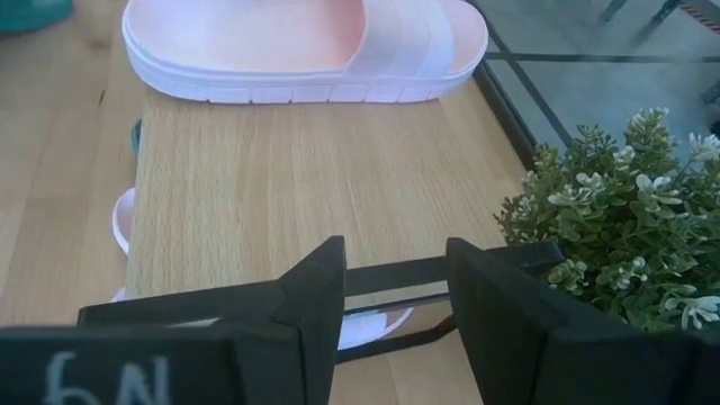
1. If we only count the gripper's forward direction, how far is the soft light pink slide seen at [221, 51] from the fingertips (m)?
0.140 m
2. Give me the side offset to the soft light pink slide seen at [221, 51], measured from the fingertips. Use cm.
9.2 cm left
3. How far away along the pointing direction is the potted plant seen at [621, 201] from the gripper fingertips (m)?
0.096 m
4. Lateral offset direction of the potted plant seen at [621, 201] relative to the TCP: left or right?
right
